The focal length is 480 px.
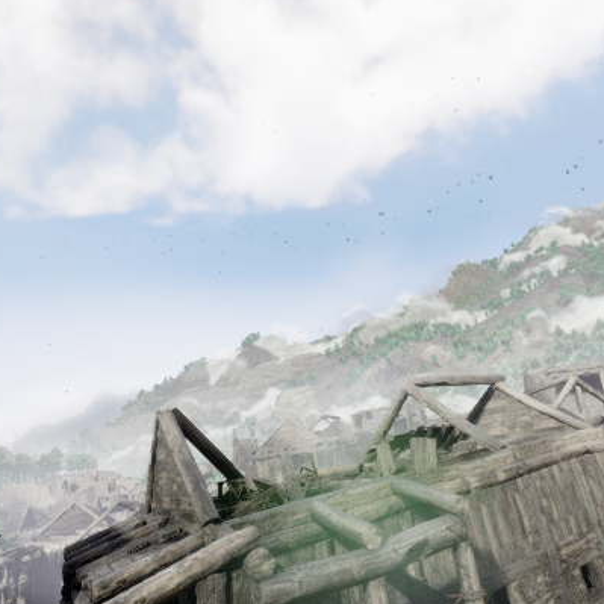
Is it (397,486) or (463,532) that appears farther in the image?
(397,486)

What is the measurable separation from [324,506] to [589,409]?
4254 cm

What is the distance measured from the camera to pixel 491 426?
20754 millimetres

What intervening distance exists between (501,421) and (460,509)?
461 inches

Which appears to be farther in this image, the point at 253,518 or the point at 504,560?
the point at 504,560

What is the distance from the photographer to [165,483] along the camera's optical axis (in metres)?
14.7

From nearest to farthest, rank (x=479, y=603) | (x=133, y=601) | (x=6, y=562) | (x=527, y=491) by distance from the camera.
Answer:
(x=133, y=601) → (x=479, y=603) → (x=527, y=491) → (x=6, y=562)

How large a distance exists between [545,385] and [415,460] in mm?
23517

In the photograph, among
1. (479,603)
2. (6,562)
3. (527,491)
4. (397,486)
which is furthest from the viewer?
(6,562)

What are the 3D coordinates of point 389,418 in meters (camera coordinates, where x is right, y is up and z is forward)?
(3.82, -5.05, 19.93)

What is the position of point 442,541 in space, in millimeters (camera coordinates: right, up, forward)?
(2936, -4982, 9457)

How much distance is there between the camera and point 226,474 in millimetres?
16542

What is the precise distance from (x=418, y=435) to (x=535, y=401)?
5338 mm

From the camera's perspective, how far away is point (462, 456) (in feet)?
44.4

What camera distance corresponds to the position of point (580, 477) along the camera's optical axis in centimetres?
1456

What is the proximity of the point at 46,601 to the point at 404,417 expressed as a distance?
5076cm

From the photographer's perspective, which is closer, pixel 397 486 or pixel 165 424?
pixel 397 486

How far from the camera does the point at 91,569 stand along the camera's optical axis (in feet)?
37.2

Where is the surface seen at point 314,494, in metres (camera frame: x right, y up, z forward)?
(0.44, -5.60, 13.74)

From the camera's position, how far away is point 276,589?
8080mm

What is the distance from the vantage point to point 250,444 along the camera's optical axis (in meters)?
70.6

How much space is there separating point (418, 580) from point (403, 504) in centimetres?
175

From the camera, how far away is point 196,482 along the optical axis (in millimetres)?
11849
